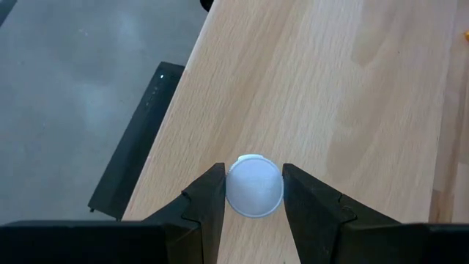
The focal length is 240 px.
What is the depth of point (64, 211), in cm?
106.5
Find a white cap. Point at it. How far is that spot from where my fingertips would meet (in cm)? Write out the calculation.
Where the fingertips would meet: at (257, 175), depth ≈ 11.0 cm
White cap: at (254, 180), depth ≈ 10.3 cm
Forward = object depth - fingertip depth = 10.3 - 11.0 = -0.7 cm
Right of the fingertips ≈ -0.2 cm
Down from the fingertips ≈ 0.1 cm
Total distance = √(forward² + right² + down²) = √((-0.7)² + (-0.2)² + 0.1²) = 0.7 cm
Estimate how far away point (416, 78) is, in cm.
18.8
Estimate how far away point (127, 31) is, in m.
1.253
